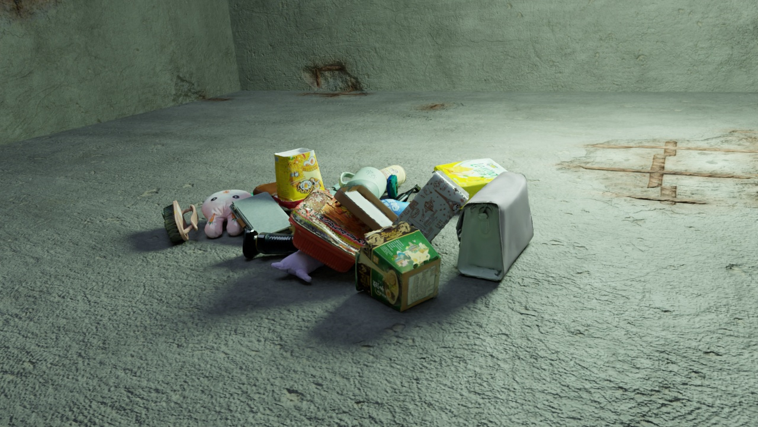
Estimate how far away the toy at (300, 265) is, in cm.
101.2
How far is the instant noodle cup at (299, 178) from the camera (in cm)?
128.5
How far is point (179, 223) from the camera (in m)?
1.20
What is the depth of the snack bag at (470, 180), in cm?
133.9
